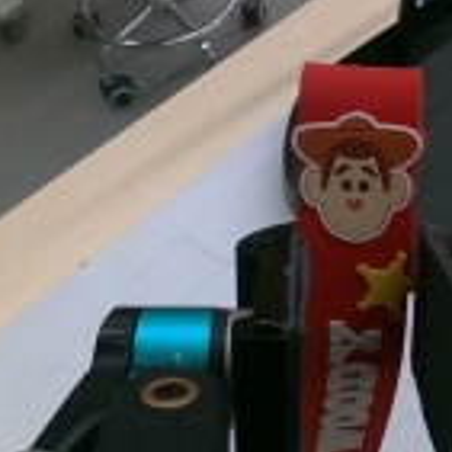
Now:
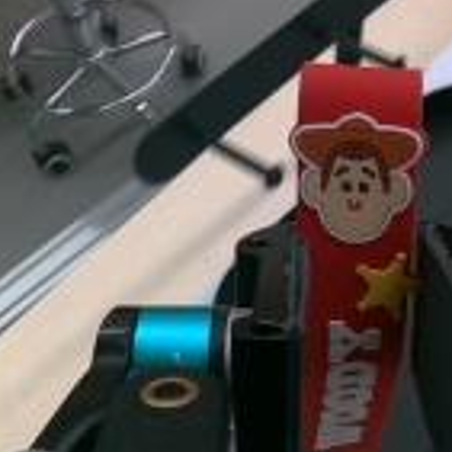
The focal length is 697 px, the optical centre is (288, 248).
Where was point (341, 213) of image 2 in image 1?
moved
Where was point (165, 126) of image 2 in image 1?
out of view
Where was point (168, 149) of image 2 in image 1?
out of view
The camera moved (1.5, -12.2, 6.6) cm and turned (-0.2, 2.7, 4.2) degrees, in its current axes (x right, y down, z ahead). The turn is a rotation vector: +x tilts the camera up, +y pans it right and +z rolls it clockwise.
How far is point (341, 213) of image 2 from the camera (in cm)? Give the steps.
Same point in image 1: it moved, so can't triangulate
Depth ≈ 9.2 cm
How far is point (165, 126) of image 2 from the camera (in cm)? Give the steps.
Same point in image 1: out of view, so can't triangulate
Depth ≈ 23.5 cm
